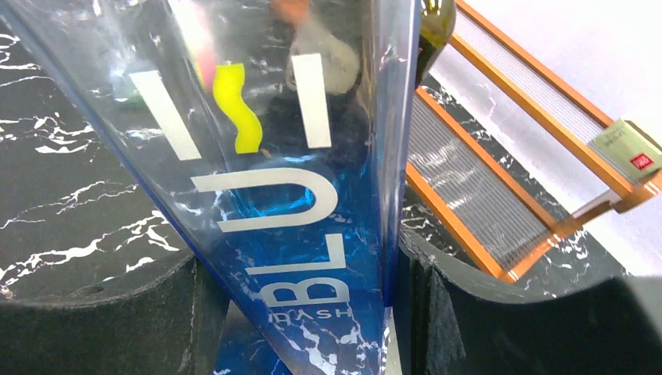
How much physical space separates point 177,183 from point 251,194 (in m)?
0.016

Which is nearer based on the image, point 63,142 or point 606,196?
point 63,142

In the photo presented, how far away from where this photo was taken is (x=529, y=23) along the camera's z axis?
0.559 meters

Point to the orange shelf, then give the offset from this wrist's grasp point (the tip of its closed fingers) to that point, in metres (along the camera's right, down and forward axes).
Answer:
(532, 102), offset (0.203, -0.103, 0.177)

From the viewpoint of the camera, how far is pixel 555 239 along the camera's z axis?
388 millimetres

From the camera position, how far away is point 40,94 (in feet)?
1.035

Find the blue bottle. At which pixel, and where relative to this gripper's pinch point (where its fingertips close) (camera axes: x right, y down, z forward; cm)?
[289,195], offset (-0.2, -1.7, -7.2)

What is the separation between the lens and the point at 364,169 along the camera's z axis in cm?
7.4

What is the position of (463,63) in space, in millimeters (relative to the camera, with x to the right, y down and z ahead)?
(245, -237, 628)

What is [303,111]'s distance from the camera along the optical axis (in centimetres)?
6.4

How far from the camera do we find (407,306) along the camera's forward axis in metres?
0.107

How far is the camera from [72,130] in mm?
305

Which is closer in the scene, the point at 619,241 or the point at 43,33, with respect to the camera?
the point at 43,33

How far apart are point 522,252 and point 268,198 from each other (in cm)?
42.9

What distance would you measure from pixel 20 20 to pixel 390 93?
0.060 m

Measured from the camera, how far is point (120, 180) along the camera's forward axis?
292 millimetres

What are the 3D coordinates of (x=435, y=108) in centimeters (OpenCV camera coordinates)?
(17.1, -13.6, 55.4)

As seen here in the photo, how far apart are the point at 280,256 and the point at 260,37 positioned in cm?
5.7

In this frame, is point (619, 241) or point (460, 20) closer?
point (460, 20)
